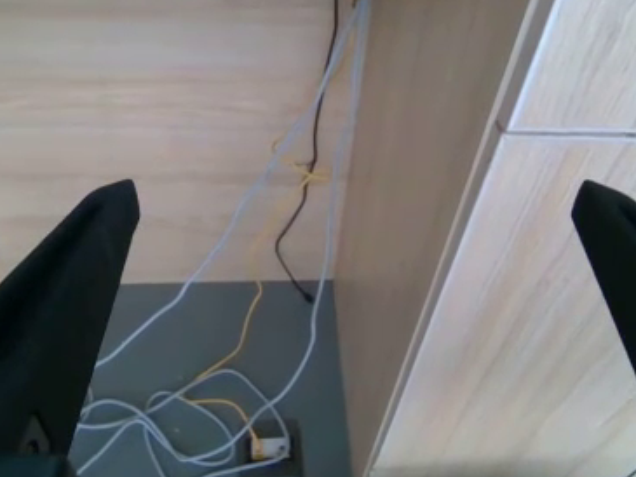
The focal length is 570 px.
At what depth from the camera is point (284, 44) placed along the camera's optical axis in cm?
89.0

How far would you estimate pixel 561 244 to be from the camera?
0.501 meters

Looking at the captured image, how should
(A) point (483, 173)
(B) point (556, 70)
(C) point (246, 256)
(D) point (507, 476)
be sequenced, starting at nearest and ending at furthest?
(B) point (556, 70) → (A) point (483, 173) → (D) point (507, 476) → (C) point (246, 256)

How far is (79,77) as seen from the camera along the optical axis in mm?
918

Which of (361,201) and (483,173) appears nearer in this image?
(483,173)

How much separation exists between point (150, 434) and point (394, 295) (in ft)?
2.053

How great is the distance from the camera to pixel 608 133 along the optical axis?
0.411 metres

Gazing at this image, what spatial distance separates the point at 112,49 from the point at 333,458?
0.792 metres

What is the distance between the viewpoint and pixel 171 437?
109.3cm

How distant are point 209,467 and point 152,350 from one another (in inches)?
10.42

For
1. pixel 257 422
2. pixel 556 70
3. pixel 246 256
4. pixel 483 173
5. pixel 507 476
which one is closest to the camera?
pixel 556 70

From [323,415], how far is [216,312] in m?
0.310

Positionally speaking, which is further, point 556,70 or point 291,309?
point 291,309

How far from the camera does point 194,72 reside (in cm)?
92.0

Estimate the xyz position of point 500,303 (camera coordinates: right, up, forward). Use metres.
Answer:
(0.176, -0.065, 0.566)

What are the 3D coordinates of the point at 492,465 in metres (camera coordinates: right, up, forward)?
(0.259, -0.339, 0.880)

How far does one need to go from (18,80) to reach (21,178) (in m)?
0.209

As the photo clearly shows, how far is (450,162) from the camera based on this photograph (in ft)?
1.638

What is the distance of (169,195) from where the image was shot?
3.640 feet

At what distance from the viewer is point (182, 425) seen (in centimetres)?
110.7

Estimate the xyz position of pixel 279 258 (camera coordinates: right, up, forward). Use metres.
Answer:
(-0.079, -0.048, 1.253)

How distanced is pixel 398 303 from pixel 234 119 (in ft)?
1.524

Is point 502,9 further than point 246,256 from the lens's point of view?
No
